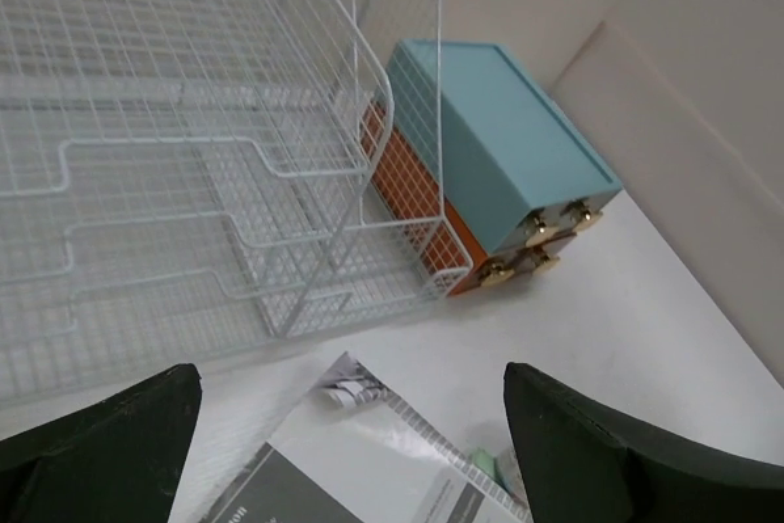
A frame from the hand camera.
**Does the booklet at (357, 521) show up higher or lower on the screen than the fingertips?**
Lower

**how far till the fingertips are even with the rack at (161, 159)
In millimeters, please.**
362 millimeters

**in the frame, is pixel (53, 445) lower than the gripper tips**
Yes

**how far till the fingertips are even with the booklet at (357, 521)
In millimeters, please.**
43 millimeters

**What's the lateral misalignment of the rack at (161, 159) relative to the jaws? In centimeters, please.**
Left by 19.8 centimeters

